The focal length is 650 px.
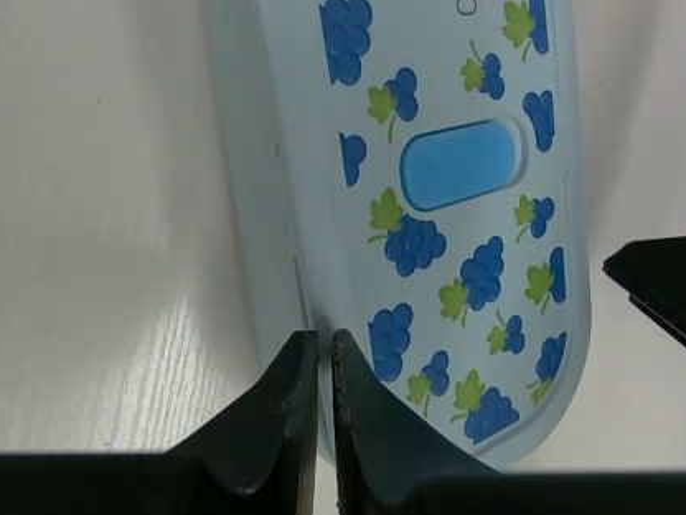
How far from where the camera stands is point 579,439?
290 mm

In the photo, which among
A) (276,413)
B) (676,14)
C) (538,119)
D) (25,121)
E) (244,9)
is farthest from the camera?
(676,14)

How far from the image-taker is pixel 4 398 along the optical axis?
164 millimetres

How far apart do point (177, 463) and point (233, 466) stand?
0.04 meters

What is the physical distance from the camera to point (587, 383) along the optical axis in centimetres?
28.8

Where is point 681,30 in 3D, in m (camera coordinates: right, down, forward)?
(0.152, -0.102, 0.294)

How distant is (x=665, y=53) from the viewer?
0.950ft

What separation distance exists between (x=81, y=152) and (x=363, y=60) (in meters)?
0.08

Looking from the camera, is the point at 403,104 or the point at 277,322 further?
the point at 277,322

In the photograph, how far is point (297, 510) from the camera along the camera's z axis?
0.10m

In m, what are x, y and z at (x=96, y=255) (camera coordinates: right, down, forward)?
(-0.067, -0.001, 0.172)

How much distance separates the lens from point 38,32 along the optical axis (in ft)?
0.52

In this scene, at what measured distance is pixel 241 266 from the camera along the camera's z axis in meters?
0.20

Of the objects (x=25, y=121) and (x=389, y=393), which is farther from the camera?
(x=25, y=121)

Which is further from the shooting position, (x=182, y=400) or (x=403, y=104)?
(x=182, y=400)

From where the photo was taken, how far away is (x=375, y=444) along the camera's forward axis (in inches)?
3.27

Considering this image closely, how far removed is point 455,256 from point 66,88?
11.0 cm

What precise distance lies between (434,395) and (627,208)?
0.17 m

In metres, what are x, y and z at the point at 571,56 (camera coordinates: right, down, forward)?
(0.066, -0.058, 0.190)

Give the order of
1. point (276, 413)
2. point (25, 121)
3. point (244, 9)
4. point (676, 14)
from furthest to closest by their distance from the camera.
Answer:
point (676, 14), point (25, 121), point (244, 9), point (276, 413)

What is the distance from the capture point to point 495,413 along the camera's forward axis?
0.19 meters

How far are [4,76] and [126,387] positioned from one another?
88mm

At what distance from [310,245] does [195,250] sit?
2.17 inches
